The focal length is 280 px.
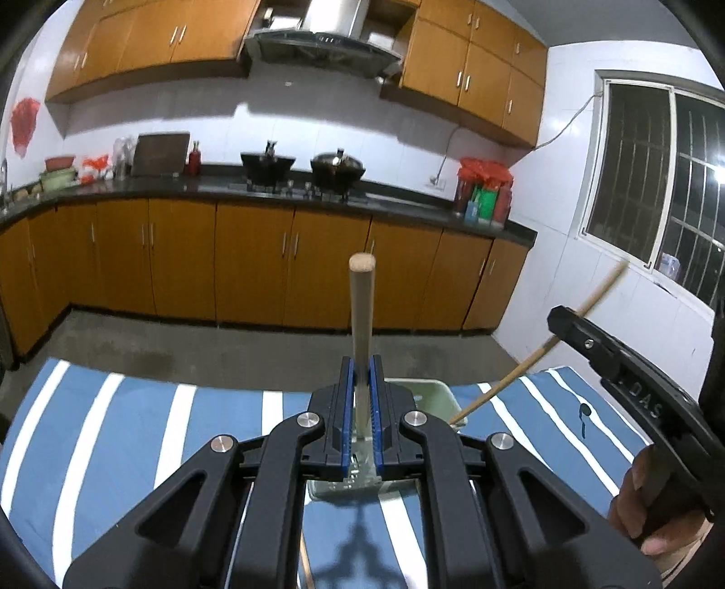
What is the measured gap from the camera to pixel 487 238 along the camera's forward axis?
1.600 meters

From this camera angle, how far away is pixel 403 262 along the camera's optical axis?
1536mm

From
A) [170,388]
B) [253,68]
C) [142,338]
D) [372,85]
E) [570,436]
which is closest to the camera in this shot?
[170,388]

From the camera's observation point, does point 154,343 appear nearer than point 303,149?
Yes

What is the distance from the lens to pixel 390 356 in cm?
158.9

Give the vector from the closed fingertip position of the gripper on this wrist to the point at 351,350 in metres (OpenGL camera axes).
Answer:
(-0.058, -0.290, -1.462)

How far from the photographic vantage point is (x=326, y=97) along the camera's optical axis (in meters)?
1.502

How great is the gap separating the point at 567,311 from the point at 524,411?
1.386ft

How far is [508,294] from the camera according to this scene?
186.8 centimetres

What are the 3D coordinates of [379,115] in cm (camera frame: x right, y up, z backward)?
(12.3, 122.4, -163.6)

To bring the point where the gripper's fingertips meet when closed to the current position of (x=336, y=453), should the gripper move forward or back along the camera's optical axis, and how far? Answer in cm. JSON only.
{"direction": "back", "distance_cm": 6.5}

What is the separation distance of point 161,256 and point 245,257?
47.4cm

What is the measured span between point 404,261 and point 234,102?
1.513 m

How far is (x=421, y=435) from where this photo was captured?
69 mm

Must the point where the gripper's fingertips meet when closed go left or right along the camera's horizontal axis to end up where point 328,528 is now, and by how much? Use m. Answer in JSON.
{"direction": "left", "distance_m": 0.035}

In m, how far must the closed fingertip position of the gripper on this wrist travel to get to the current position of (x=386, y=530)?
0.253

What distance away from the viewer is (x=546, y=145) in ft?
4.880

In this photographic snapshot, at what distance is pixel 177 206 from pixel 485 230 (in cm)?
172.3

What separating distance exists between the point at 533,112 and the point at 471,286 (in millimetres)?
1440

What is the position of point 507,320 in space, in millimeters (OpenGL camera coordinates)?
(1107, -202, -1918)

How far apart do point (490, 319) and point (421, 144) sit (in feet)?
4.547

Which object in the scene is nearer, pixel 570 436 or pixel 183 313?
pixel 570 436

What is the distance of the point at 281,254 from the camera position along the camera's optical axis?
1.349 meters

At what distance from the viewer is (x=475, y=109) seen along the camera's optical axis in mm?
1392

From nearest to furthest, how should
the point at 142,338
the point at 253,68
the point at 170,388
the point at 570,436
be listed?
the point at 170,388 → the point at 570,436 → the point at 142,338 → the point at 253,68

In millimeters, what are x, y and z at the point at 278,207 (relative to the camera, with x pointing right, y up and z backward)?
(-392, 407, -1238)

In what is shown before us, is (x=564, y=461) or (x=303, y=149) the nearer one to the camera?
(x=564, y=461)
